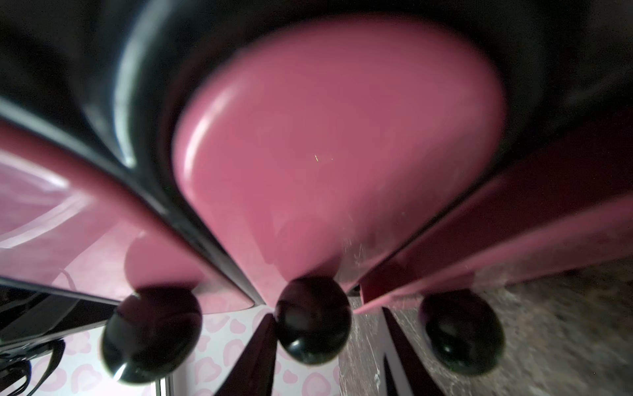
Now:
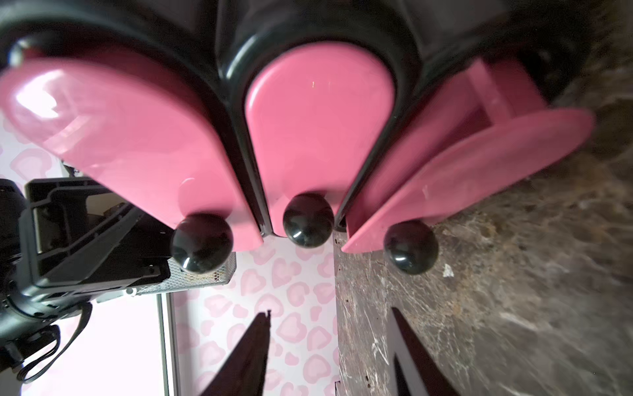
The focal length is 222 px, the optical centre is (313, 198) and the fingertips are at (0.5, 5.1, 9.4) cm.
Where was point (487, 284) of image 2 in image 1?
[513, 348]
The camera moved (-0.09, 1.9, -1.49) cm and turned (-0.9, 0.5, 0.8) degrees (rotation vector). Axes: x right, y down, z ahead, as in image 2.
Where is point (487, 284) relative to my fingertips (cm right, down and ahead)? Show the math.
In image 1: (513, 348)
Lens distortion: small
With the camera's turn undone = (513, 348) rotated by (0.9, -0.5, -0.8) degrees = (510, 339)
Parallax in y = 339 - 284 = 55 px
Pixels from centre = 339 - 198 = 141 px
Depth = (focal length * move down - pixels from centre * move ahead) / parallax = (222 * 1.9 - 141 * (-1.49)) / 55 = (421.8 - (-210.09)) / 55 = 631.89 / 55 = 11.5 cm
Right of the camera ≈ 9.0 cm
Down from the camera ≈ 4.1 cm
From the fingertips = (right, down, depth) - fingertips = (9.0, 4.1, 11.5) - (0.5, 5.1, 9.4) = (8.5, -1.0, 2.1) cm
Between the fingers? no
